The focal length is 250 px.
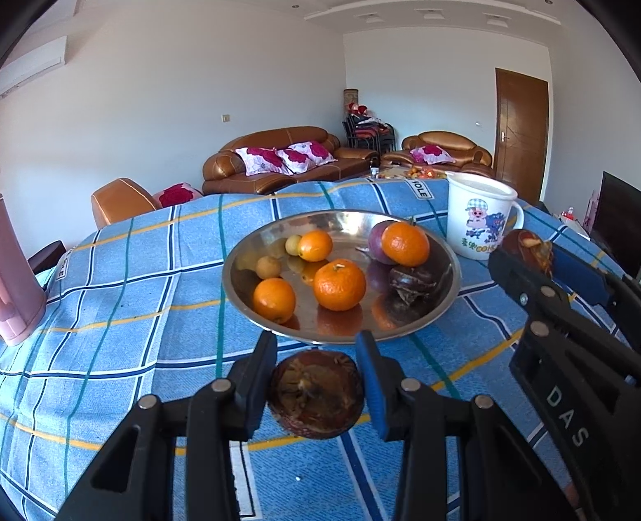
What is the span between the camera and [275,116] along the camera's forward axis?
9.512 feet

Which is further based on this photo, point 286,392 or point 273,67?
point 273,67

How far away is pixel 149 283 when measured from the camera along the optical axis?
28.0 centimetres

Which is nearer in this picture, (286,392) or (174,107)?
(286,392)

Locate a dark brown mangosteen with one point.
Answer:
(315,394)

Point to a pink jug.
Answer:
(13,280)

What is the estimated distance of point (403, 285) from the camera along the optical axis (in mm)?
220

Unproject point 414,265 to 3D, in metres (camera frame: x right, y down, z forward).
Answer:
(0.089, 0.004, 0.227)

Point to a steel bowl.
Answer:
(240, 280)

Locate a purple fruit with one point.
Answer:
(378, 239)

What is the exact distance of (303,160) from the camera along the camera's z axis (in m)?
2.540

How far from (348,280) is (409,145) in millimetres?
3858

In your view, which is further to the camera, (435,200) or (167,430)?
(435,200)

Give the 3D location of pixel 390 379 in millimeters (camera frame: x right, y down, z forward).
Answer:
(25, 42, 80)

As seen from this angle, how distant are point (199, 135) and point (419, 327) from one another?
281.5cm

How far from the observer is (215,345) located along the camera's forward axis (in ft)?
0.642

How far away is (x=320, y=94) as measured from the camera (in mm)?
3365

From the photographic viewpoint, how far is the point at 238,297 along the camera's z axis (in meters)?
0.201

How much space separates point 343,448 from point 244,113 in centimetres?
319.5

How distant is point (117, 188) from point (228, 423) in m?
1.509

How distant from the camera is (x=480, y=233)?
26.8 cm
